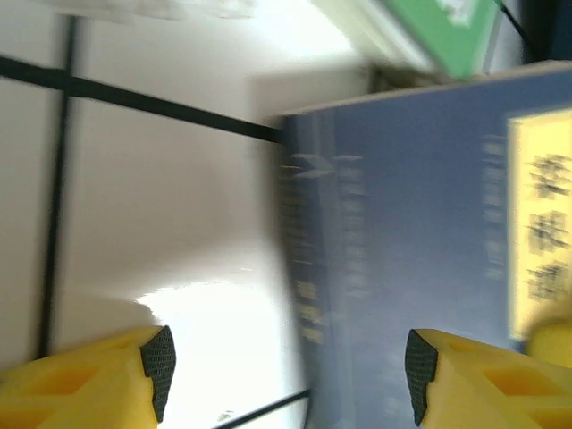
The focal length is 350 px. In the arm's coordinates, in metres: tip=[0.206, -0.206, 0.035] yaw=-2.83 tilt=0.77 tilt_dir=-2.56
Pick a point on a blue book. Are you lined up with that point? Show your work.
Blue book: at (427, 197)
Spot straight below the gripper: (233, 308)
Offset right in the image ≈ 0.059 m
Offset up in the image ≈ 0.032 m
Image right, in the arm's axes = (cos(yaw), sin(yaw)) = (cos(-2.83), sin(-2.83)) = (-0.952, -0.307)
Image up, in the arm's axes = (-sin(yaw), cos(yaw)) = (0.307, -0.952)
Move = offset right * image right + offset up * image up = 0.059 * (-0.952, -0.307) + 0.032 * (0.307, -0.952) = (-0.046, -0.049) m
Target = tip + move = (0.206, -0.206) + (-0.046, -0.049) = (0.160, -0.255) m
Length of the move = sqrt((-0.046)^2 + (-0.049)^2) = 0.067 m
Lined up (within 0.02 m)? 0.067 >= 0.02, so no
